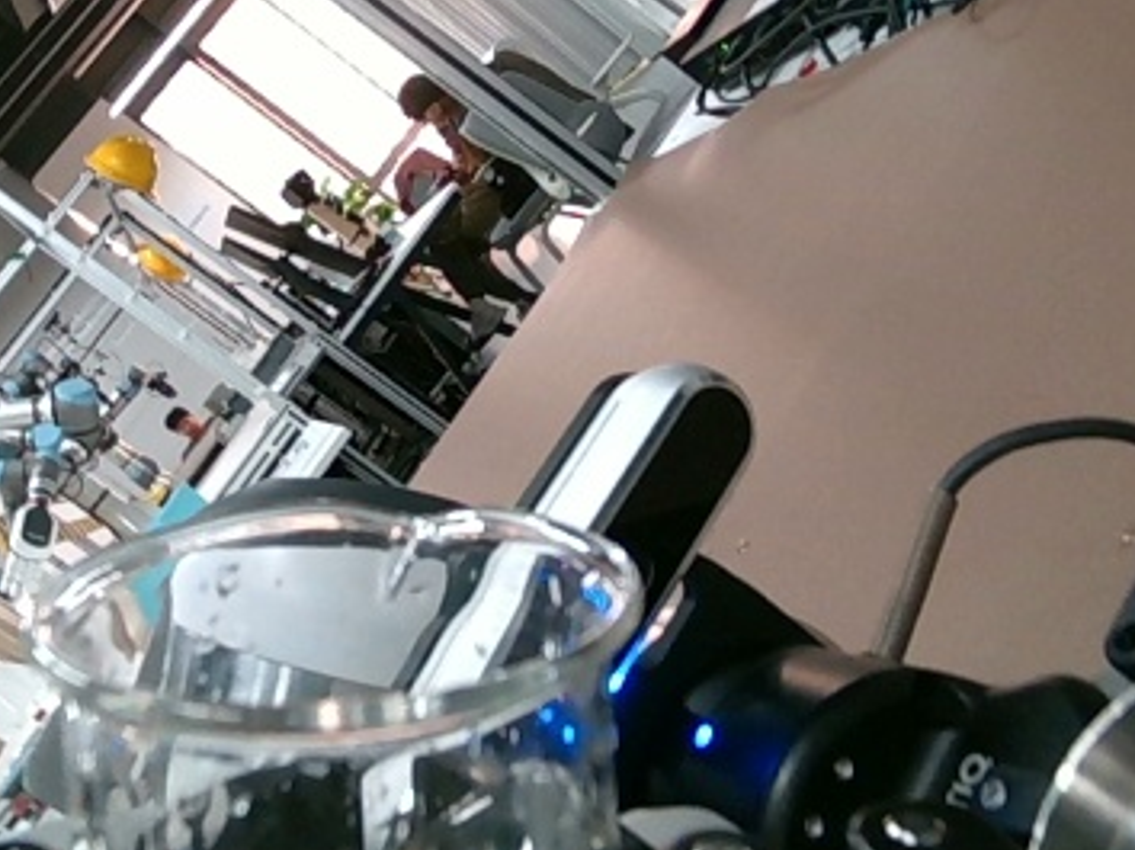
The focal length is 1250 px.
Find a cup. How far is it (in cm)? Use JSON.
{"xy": [338, 739], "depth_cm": 10.4}
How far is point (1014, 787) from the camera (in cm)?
21.2
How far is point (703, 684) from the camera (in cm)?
25.8
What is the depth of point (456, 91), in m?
1.33
